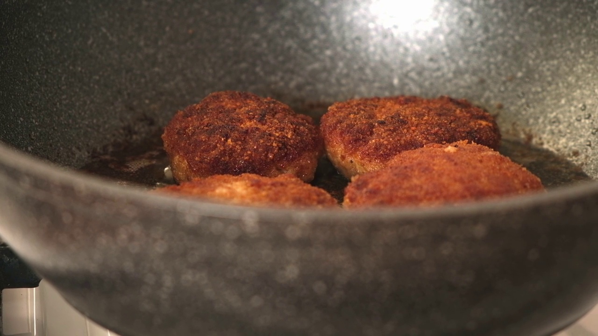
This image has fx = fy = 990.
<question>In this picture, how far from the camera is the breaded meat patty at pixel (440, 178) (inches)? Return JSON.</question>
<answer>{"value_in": 16.4}</answer>
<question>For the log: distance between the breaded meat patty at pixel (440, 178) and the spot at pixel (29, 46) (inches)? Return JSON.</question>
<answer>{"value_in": 9.3}</answer>
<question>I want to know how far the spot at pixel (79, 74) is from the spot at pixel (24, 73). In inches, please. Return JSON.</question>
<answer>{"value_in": 1.5}</answer>
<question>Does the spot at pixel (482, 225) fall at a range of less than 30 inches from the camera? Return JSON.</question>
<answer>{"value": true}</answer>
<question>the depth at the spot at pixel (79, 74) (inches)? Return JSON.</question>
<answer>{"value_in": 21.5}</answer>
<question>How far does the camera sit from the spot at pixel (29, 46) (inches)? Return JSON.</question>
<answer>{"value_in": 20.5}</answer>
